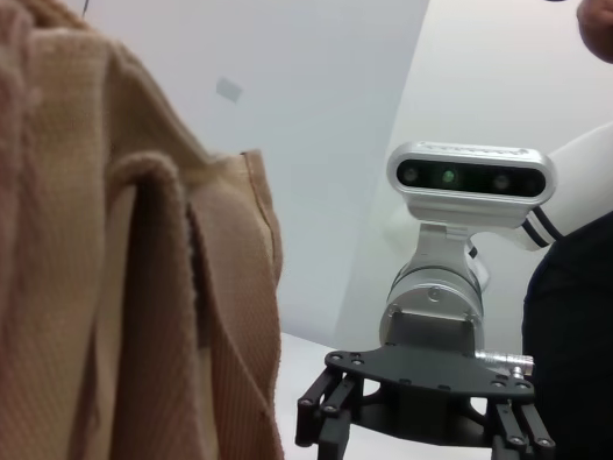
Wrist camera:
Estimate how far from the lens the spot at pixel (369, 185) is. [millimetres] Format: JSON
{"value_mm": 790}
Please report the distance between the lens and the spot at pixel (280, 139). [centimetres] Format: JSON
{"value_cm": 78.4}
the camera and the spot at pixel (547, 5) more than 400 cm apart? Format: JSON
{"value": false}
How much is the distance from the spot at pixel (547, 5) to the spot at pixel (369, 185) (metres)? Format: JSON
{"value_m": 1.065}
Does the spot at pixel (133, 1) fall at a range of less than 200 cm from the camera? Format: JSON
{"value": true}
